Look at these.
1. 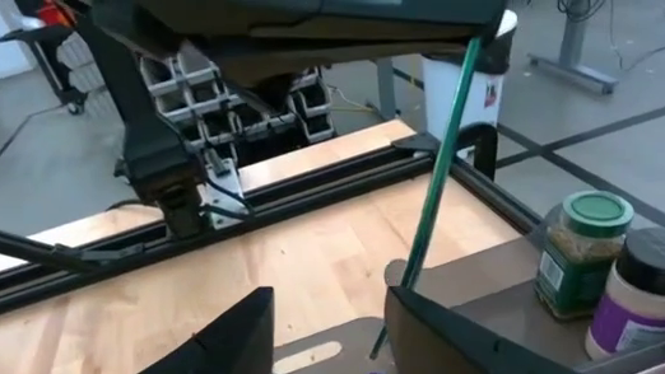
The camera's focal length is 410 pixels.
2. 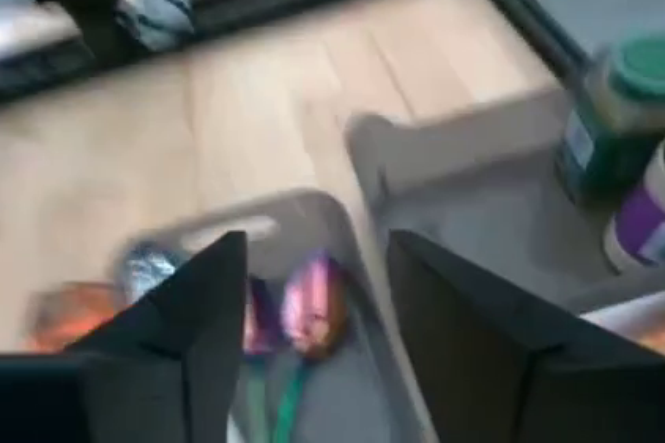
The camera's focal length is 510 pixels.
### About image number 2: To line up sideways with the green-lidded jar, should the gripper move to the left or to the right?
Right.

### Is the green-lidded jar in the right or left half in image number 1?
Right.

